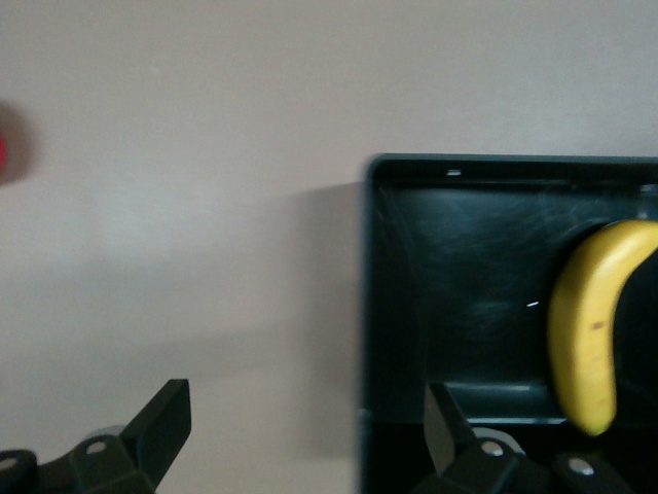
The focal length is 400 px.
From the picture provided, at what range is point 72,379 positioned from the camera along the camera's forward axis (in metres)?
0.367

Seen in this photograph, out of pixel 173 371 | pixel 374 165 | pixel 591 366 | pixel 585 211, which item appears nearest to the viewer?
pixel 374 165

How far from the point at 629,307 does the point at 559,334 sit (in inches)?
3.14

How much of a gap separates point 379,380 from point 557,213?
0.213m

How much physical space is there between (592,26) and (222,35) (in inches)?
11.89

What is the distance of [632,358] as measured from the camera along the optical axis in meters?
0.355

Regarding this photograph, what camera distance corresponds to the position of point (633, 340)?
35.3 cm

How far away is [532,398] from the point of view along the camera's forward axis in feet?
1.184

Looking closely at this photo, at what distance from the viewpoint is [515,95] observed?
0.329 meters

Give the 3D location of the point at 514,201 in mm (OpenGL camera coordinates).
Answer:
(156, 43, -340)

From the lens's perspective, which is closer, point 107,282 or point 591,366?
point 591,366

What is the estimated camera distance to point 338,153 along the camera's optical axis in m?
0.338

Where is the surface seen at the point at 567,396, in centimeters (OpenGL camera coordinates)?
(19.7, -12.2, -33.1)

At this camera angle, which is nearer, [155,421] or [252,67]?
[155,421]

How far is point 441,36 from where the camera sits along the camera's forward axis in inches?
12.76

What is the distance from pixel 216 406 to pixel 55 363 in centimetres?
15.4

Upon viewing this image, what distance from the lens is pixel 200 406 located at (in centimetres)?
36.9

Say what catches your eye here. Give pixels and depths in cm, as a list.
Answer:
- banana [590,329]: 31.1 cm
